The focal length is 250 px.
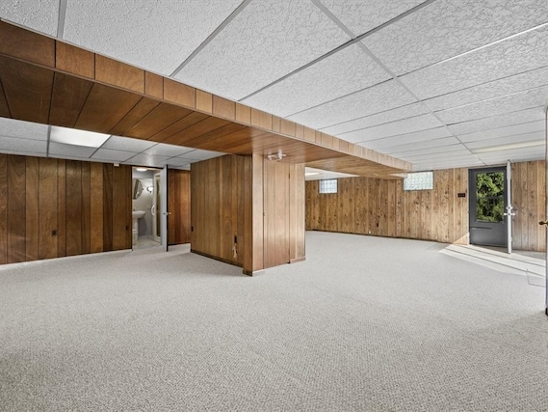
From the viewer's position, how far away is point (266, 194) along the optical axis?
14.2 ft

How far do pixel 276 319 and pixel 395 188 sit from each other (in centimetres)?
715

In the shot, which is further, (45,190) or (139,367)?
(45,190)

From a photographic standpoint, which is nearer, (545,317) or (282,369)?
(282,369)

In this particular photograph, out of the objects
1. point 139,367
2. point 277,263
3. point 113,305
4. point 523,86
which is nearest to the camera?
point 139,367

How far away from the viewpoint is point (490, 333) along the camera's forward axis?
222 centimetres

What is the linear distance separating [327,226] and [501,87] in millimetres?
7987

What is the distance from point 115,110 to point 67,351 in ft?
6.26

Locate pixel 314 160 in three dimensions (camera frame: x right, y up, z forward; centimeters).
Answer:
(74, 83, 471)

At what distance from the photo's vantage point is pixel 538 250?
19.9ft

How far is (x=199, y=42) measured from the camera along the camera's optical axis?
151cm

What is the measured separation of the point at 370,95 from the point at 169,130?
6.55ft

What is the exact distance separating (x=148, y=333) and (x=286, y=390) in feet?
4.31

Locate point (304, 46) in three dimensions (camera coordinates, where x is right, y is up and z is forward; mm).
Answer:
(188, 973, 1567)

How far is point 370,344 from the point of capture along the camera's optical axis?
2022 mm

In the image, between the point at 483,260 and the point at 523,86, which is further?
the point at 483,260

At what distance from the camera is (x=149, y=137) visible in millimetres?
2904

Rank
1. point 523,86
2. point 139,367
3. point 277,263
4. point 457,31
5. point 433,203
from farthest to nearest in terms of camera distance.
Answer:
point 433,203 → point 277,263 → point 523,86 → point 139,367 → point 457,31

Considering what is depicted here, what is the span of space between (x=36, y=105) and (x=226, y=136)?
164 cm

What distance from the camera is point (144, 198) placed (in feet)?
28.9

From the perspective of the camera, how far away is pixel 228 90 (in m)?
2.15

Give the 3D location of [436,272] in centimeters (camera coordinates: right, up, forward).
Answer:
(261, -107, 416)

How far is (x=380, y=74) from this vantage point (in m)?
1.94
